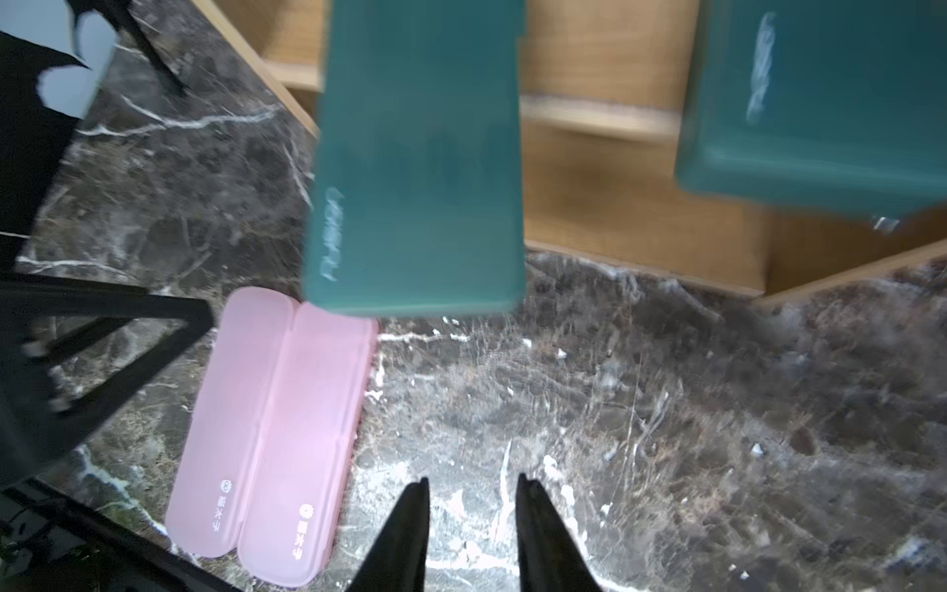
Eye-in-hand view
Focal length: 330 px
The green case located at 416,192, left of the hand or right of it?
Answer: Left.
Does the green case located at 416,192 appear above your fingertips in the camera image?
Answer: Yes.
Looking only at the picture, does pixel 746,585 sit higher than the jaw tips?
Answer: No.
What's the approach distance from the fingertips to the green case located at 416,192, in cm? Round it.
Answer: 4 centimeters.
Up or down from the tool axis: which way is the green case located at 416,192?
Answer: Up.
